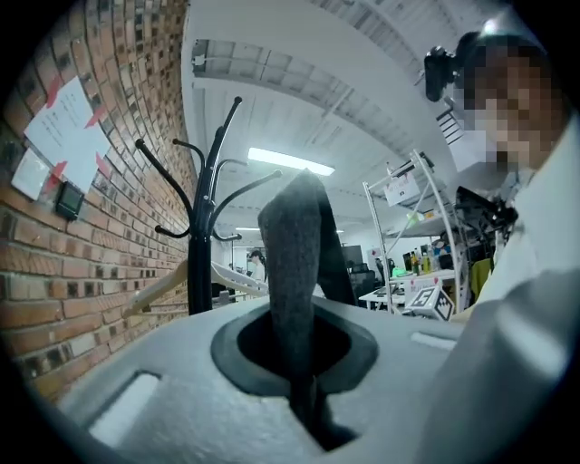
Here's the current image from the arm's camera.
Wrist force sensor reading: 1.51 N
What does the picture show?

A fisheye view of a workshop-like room with a brick wall, a black coat stand, metal shelving and a person at the right, seen past a grey surface with a dark upright piece in its opening.

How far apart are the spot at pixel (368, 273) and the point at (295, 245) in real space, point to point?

approximately 2.62 meters

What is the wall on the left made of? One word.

Brick

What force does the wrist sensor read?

1.51 N

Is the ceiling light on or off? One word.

On

